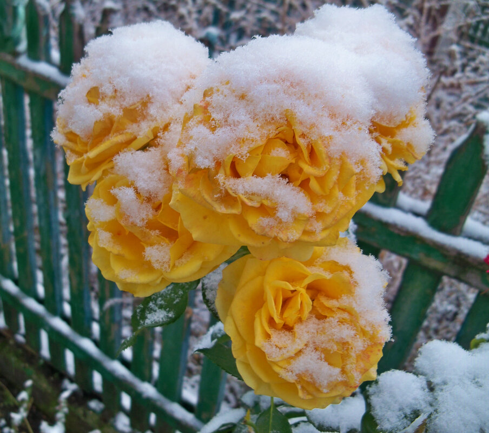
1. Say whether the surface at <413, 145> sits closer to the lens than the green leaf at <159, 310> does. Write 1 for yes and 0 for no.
1
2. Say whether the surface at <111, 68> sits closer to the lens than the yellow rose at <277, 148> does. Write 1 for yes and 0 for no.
0
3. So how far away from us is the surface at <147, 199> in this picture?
~25.9cm.
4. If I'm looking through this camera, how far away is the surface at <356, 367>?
~25.8cm.
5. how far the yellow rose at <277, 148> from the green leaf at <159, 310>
~12.6cm.
